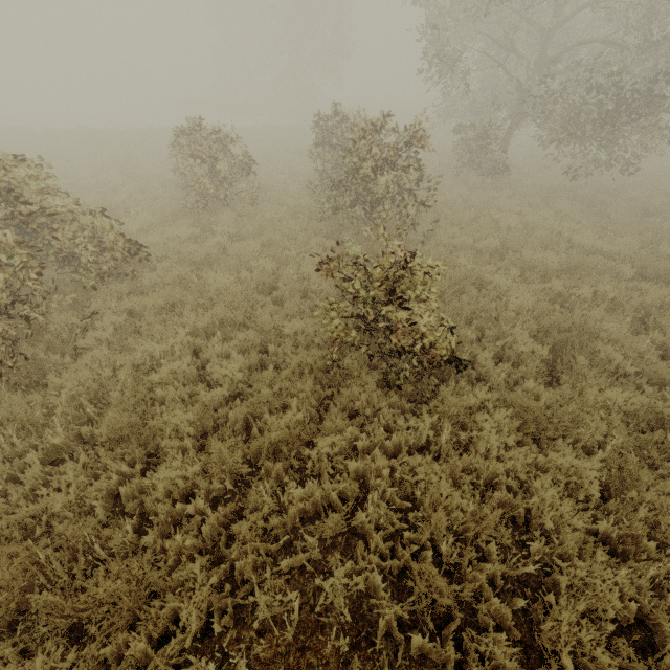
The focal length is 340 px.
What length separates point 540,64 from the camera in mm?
13938

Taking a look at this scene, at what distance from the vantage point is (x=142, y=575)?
9.64 ft

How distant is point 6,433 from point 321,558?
3.88m

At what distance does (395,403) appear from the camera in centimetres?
473

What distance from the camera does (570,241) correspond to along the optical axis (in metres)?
9.84

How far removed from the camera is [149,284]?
276 inches

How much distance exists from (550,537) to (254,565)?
304cm

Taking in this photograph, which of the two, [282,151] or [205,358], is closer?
[205,358]

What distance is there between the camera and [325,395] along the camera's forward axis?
185 inches

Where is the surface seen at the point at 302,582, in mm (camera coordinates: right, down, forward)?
(-320, 2405, 3254)

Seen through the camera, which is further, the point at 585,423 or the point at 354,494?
the point at 585,423

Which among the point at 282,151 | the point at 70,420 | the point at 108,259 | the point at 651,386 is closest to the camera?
the point at 70,420

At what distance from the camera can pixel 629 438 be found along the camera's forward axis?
4199 mm

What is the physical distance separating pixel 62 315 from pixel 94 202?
626 centimetres

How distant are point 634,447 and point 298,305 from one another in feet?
18.3

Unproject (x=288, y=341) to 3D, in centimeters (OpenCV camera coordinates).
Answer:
(-78, 11, 564)

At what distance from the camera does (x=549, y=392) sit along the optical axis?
490 centimetres

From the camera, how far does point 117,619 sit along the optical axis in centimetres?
276

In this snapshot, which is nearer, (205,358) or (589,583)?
(589,583)

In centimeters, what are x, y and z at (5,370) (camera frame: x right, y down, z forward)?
(-447, 48, 455)

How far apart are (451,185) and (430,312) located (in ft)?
37.1

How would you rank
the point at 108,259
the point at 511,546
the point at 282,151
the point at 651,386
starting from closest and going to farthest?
1. the point at 511,546
2. the point at 651,386
3. the point at 108,259
4. the point at 282,151
